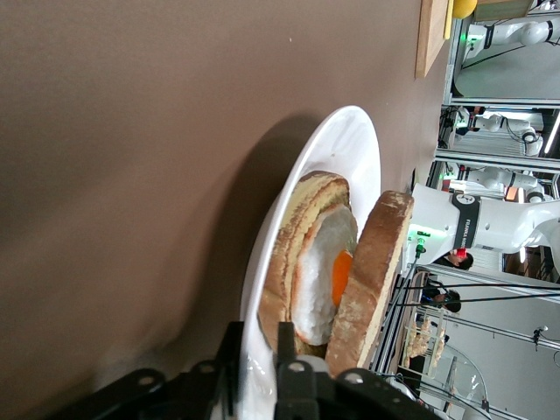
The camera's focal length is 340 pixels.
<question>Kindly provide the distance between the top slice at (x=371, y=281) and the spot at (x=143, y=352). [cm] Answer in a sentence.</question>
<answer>In the real scene, the top slice at (x=371, y=281) and the spot at (x=143, y=352) are separated by 10.9 cm, point to point.</answer>
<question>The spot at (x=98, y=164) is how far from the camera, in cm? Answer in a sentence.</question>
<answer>From the viewpoint of this photo, the spot at (x=98, y=164) is 9.7 cm away.</answer>
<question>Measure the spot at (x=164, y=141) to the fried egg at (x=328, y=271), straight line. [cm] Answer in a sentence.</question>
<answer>The distance separating the spot at (x=164, y=141) and the fried egg at (x=328, y=271) is roughly 12.4 cm.</answer>
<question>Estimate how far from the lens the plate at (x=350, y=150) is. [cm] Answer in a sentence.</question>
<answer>From the look of it, the plate at (x=350, y=150) is 23.1 cm from the camera.</answer>
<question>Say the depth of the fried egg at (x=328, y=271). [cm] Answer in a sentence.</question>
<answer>From the lens, the fried egg at (x=328, y=271) is about 20.1 cm away.</answer>
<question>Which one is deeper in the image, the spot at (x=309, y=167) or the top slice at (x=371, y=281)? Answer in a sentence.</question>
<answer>Of the top slice at (x=371, y=281) and the spot at (x=309, y=167), the one with the larger depth is the spot at (x=309, y=167).</answer>
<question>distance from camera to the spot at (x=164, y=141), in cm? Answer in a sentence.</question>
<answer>The distance from the camera to the spot at (x=164, y=141) is 11.7 cm.</answer>
